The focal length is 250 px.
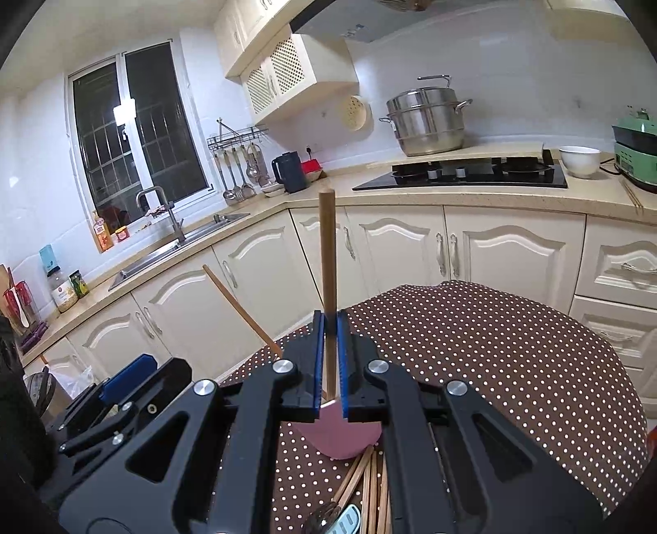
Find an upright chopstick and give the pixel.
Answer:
(327,251)

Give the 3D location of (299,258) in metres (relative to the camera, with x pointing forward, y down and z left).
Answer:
(1.345, 0.027, 0.164)

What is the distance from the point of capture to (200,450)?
4.1 cm

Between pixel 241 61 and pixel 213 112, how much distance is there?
40.9 centimetres

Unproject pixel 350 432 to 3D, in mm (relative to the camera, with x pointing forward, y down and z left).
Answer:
(175, 151, -18)

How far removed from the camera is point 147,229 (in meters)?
1.291

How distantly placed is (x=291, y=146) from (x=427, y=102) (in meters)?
1.329

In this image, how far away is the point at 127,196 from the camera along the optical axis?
1245 millimetres

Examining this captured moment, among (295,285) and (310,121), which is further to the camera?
(310,121)

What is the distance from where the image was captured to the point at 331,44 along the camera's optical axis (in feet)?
3.436

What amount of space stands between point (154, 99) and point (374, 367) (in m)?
2.005

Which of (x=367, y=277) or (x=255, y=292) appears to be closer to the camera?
(x=367, y=277)

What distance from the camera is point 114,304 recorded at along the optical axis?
761 millimetres

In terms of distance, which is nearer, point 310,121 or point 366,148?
point 366,148

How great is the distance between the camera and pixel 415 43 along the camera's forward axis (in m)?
0.862

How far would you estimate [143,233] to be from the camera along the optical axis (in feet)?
4.196

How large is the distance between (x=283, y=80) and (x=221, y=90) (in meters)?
0.584

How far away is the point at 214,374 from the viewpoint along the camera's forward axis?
1087 millimetres
